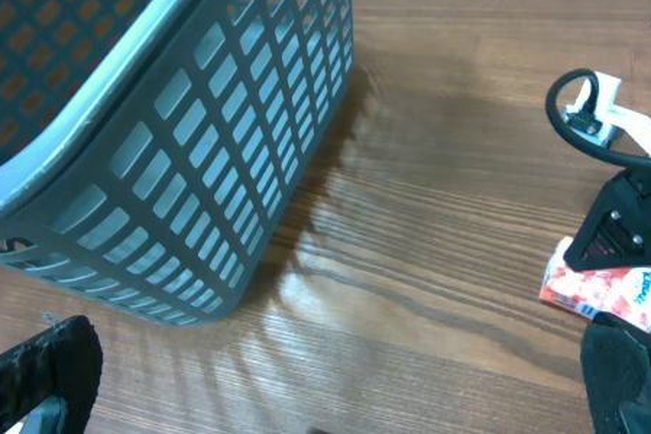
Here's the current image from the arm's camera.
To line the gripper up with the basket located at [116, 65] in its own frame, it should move 8.8 centimetres left and 3.0 centimetres up.
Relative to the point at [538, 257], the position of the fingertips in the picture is lower.
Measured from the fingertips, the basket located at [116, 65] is 14.5 centimetres away.
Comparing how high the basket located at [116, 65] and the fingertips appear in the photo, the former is higher.
